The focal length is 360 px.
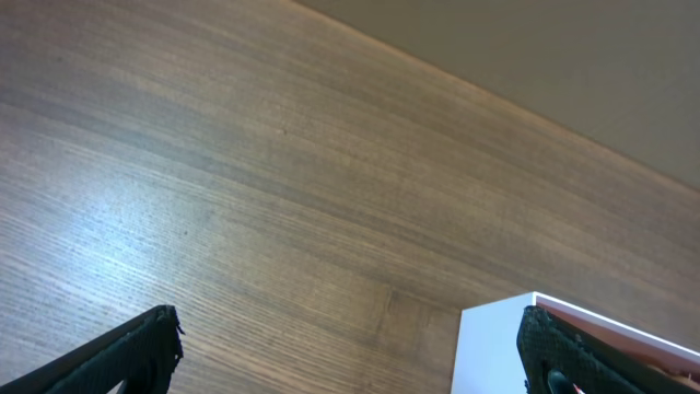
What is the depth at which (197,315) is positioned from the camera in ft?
0.851

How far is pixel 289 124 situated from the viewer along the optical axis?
1.158 ft

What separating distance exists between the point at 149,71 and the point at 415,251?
306 mm

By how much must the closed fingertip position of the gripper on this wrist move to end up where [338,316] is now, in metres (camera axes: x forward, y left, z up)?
(0.188, 0.009, -0.061)

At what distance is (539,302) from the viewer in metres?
0.234

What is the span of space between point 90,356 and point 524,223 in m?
0.380

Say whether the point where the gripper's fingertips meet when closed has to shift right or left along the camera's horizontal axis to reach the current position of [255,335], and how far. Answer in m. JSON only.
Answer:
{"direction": "left", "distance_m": 0.071}

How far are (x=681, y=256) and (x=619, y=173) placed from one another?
0.113 metres

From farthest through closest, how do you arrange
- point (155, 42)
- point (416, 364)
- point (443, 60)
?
point (443, 60) > point (155, 42) > point (416, 364)

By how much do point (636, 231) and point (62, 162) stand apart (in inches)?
22.67

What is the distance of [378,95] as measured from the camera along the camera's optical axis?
398mm

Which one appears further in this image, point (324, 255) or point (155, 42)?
point (155, 42)

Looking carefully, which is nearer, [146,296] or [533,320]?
[533,320]

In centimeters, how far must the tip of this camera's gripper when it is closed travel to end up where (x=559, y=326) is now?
5.0

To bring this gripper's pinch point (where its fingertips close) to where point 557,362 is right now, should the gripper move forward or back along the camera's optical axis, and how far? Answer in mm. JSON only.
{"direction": "back", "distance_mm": 17}

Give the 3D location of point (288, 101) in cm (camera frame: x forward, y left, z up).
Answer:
(36.5, 6.5, 10.0)

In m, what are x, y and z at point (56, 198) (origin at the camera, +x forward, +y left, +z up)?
(0.271, 0.228, 0.000)

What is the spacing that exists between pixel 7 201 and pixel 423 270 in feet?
1.090

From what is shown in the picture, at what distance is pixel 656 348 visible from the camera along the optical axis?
24.7cm

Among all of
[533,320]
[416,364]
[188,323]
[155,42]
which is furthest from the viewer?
[155,42]

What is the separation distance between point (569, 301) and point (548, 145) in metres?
0.190

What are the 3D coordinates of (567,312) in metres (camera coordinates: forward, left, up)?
(0.237, -0.145, -0.077)

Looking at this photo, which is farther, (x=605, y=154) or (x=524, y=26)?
(x=605, y=154)

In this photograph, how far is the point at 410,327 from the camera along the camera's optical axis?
0.294m

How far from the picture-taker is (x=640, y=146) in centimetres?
43.5

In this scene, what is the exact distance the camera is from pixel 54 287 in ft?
0.805

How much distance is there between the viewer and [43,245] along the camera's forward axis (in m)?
0.255
